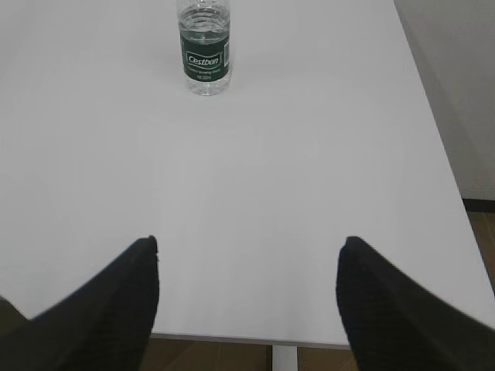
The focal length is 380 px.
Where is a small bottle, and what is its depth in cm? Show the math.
Position in the image: (203, 18)
Endpoints: (181, 48), (228, 47)
Size in the image = sqrt((228 - 181)^2 + (48 - 47)^2) = 47 px
Actual size ≈ 5.5 cm
Distance from the camera = focal length * actual size / size in the image = 380 * 5.5 / 47 = 44.5 cm
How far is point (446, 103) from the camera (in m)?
0.86
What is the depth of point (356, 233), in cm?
37.7
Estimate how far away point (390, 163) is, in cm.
43.3
